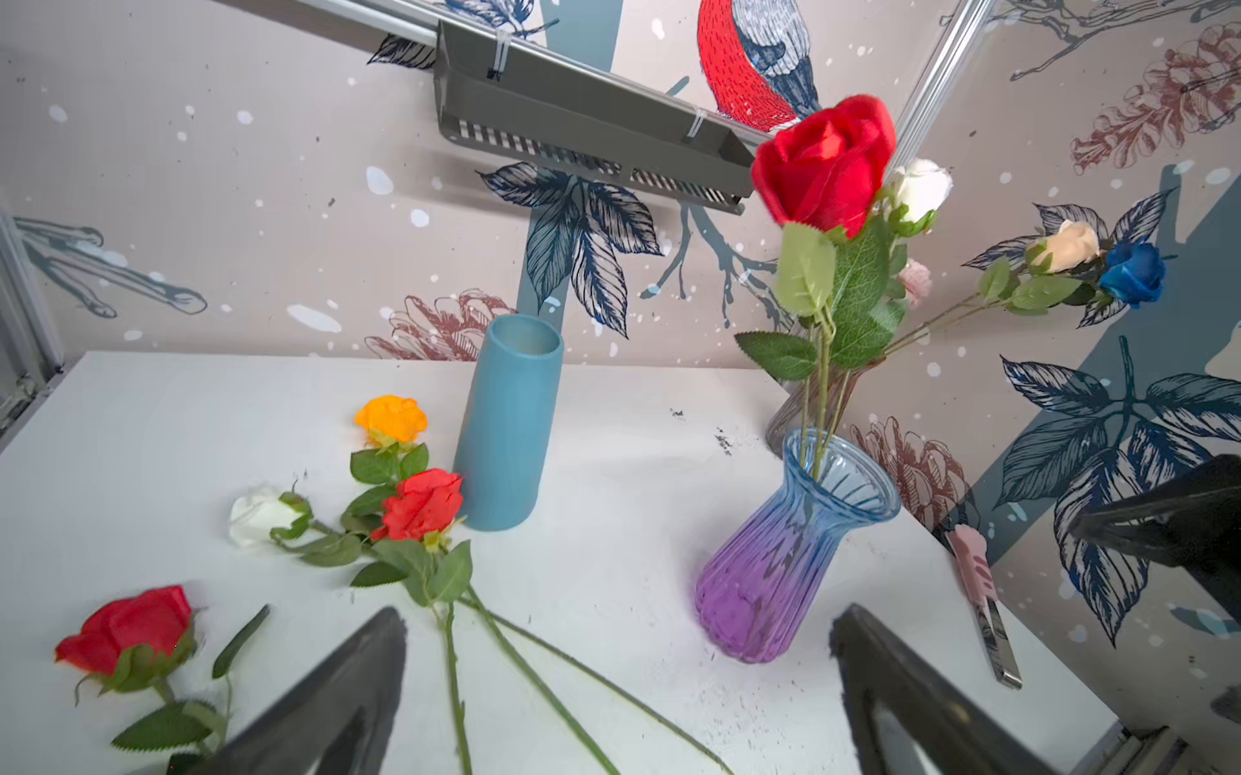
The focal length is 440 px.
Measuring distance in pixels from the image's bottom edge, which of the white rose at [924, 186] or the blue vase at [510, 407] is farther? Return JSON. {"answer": "the white rose"}
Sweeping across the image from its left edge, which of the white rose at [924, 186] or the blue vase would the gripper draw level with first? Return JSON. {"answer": "the blue vase"}
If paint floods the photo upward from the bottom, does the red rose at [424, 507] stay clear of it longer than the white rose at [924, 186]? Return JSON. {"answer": "no"}
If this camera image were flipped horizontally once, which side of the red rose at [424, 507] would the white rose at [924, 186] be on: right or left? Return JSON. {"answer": "left"}
